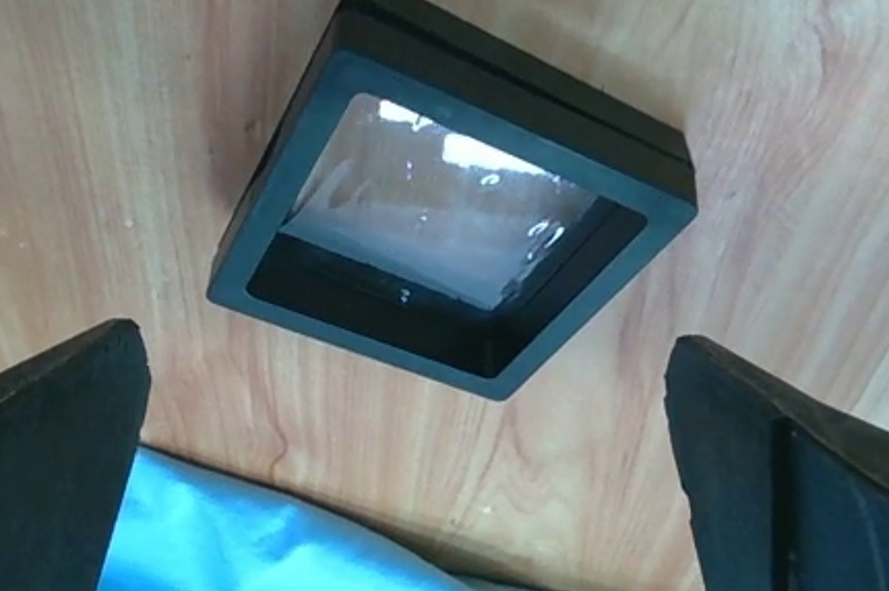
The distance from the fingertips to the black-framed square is 0.034 m.
